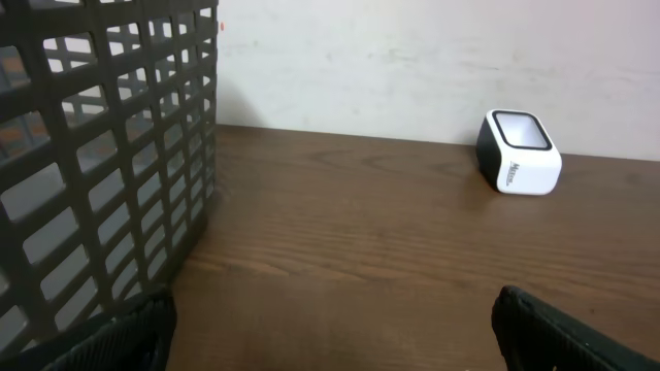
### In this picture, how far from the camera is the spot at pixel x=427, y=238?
38.8 cm.

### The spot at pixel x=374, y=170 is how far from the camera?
51.8 cm.

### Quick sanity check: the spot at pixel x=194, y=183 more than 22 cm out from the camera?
Yes.

